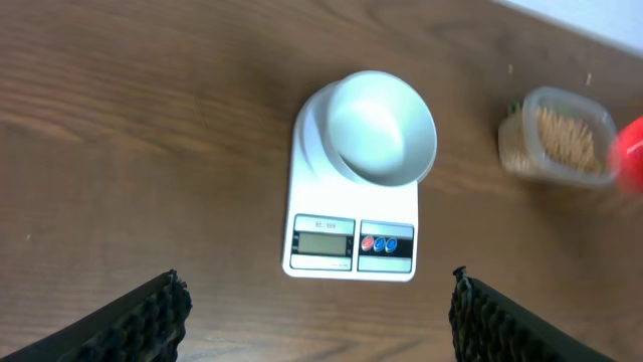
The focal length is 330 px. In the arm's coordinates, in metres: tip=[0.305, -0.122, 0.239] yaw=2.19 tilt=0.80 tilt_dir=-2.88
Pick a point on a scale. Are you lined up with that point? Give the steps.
Scale: pixel (352, 219)
Spot straight below the gripper: (237, 280)
Error right in the picture ≈ 0.111 m
Error up in the picture ≈ 0.063 m
Picture right, in the arm's axes = (cos(yaw), sin(yaw)) = (cos(2.19), sin(2.19)) = (-0.580, 0.814)
Picture up, in the arm's axes = (-sin(yaw), cos(yaw)) = (-0.814, -0.580)
Move = error right × picture right + error up × picture up = 0.111 × (-0.580, 0.814) + 0.063 × (-0.814, -0.580) = (-0.116, 0.054) m
New position = tip + move = (0.305, -0.122) + (-0.116, 0.054) = (0.189, -0.068) m
Length of the move = √((-0.116)² + 0.054²) = 0.128 m
Lined up (within 0.02 m)? 0.128 ≥ 0.02, so no
